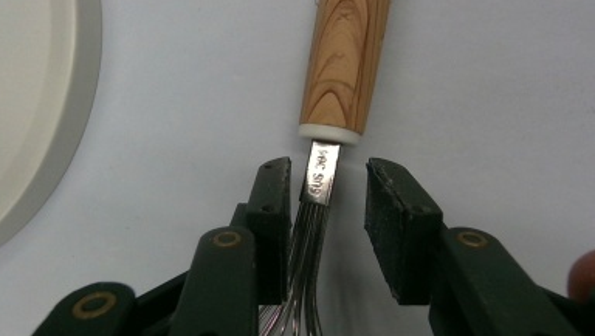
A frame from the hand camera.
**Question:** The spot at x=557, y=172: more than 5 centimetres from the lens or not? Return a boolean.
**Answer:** True

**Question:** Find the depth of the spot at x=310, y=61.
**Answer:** 11.2 centimetres.

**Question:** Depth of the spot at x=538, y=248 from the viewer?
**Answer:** 11.3 centimetres.

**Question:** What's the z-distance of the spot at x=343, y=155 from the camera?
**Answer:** 12.3 centimetres.

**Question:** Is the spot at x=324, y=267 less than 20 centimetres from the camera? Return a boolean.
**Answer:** True

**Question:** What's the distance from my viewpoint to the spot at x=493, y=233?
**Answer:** 11.5 centimetres.

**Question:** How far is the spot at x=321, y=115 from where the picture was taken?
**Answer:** 10.8 centimetres.

